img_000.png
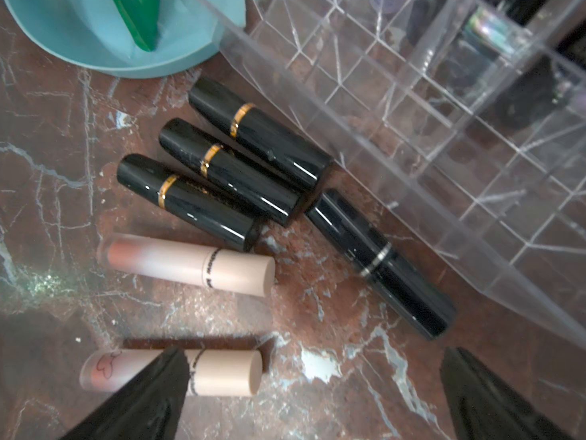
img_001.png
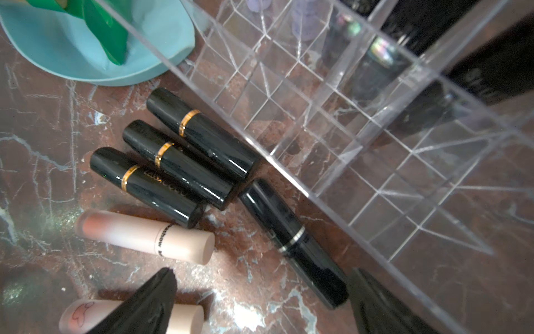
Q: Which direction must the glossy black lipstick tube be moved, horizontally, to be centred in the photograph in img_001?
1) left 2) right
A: 2) right
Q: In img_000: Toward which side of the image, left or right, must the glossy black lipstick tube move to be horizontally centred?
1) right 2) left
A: 2) left
